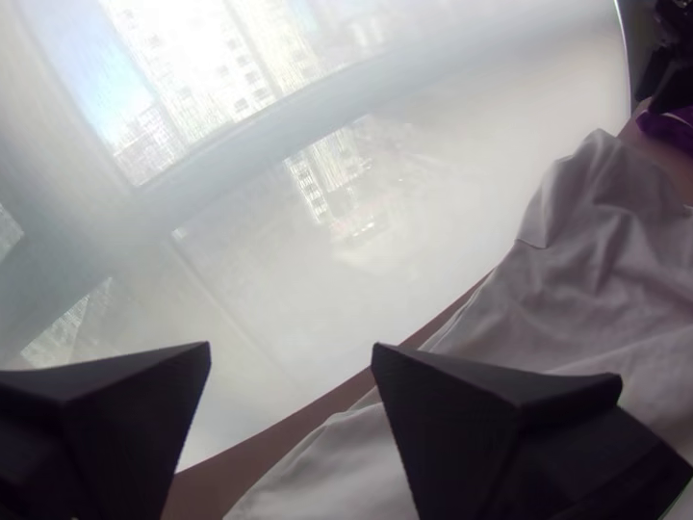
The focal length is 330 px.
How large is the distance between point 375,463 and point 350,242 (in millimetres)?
259

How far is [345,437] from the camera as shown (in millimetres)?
247

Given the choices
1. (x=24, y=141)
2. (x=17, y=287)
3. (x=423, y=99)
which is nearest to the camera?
(x=24, y=141)

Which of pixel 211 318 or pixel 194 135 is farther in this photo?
pixel 211 318

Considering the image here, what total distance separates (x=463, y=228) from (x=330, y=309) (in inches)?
7.53

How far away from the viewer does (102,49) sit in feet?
0.667

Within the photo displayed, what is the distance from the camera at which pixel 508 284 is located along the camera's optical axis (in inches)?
11.74

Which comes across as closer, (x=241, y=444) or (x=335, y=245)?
(x=241, y=444)

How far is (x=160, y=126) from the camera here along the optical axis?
0.869ft

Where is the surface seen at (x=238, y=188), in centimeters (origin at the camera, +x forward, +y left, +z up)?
(32.7, 11.1, 7.6)

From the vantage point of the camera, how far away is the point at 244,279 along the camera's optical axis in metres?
0.367

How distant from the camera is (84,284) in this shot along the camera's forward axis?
0.275m

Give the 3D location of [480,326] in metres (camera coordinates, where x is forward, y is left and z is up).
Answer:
(0.279, -0.123, -0.059)

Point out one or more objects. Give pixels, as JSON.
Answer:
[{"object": "shirt", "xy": [622, 280]}]

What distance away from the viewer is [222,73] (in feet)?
0.900

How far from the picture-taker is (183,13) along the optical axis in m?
0.229

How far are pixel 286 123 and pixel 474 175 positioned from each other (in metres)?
0.277

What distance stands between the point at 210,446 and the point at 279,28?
44.8cm
